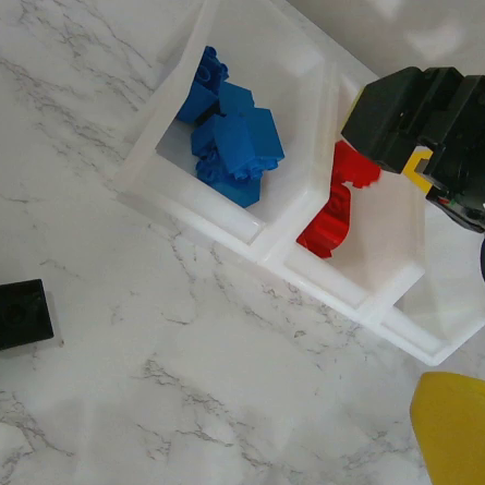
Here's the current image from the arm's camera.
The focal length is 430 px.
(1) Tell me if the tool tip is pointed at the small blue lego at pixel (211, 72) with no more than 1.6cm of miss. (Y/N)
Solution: N
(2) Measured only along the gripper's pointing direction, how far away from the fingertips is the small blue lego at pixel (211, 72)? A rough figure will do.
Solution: about 11in
